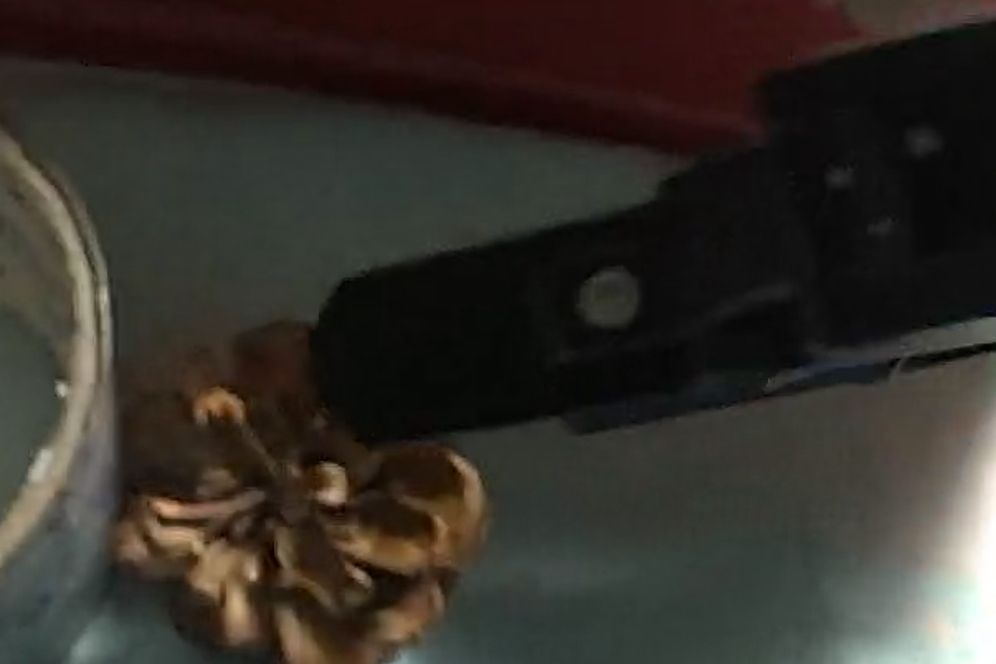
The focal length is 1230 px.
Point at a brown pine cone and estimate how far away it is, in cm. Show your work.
Location: (309, 549)
Edge pixels: (140, 397), (427, 628)
Size in the image = √((427 - 140)² + (628 - 397)²) = 368 px
Physical size ≈ 5.4 cm
Distance from the camera = focal length × physical size / size in the image = 1230 × 5.4 / 368 = 18.0 cm
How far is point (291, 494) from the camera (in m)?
0.17
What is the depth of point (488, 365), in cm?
12.4
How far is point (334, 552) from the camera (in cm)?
17.1
